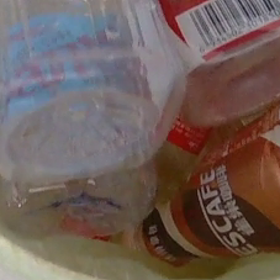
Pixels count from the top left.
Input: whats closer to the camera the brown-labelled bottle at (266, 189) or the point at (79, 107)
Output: The point at (79, 107)
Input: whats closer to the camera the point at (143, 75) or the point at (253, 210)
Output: The point at (143, 75)
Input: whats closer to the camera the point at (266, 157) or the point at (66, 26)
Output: The point at (66, 26)
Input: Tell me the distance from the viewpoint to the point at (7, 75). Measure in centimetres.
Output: About 14.0 centimeters
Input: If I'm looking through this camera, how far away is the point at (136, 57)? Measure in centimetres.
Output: About 14.3 centimeters
